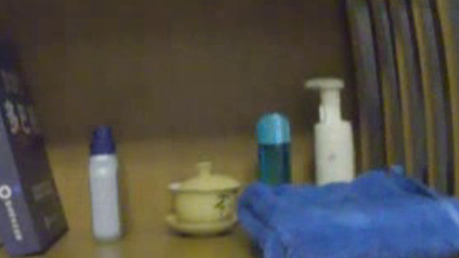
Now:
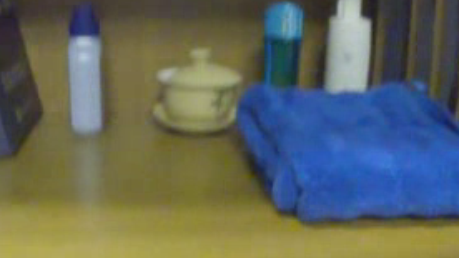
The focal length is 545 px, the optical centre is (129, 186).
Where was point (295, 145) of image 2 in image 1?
[280, 217]
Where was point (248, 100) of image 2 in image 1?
[245, 197]
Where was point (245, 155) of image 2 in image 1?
[245, 242]
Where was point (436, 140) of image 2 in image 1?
[408, 203]
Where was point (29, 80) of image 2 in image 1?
[55, 197]
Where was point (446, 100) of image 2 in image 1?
[420, 178]
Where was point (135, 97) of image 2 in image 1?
[150, 210]
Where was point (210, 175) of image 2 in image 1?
out of view
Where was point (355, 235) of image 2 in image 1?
out of view
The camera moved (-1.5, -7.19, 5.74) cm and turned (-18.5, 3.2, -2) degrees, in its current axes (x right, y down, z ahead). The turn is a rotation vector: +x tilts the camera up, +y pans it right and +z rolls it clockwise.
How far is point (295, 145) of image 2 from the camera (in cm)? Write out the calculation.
Match in image 1: (280, 217)
Lens distortion: too large to triangulate
Depth ≈ 35.1 cm
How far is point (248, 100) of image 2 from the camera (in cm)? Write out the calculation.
Match in image 1: (245, 197)
Lens distortion: too large to triangulate
Depth ≈ 45.2 cm
